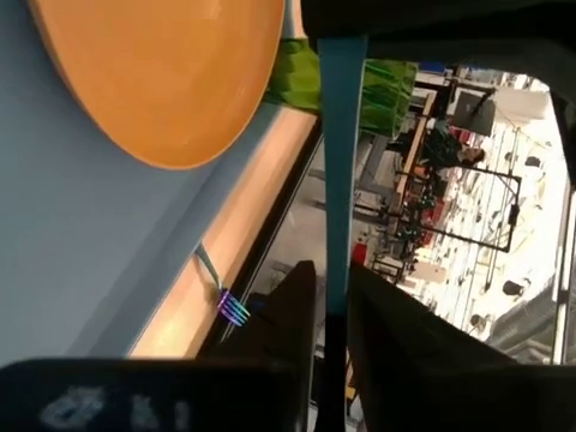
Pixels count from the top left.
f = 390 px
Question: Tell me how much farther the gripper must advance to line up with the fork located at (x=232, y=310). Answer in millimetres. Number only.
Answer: 331

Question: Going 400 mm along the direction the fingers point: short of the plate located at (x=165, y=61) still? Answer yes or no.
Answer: no

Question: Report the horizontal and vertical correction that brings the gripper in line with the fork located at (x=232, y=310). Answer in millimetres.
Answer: 81 left, 236 down

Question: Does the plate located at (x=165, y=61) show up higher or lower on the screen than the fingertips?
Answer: higher

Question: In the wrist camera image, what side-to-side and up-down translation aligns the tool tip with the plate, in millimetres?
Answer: 94 left, 61 up

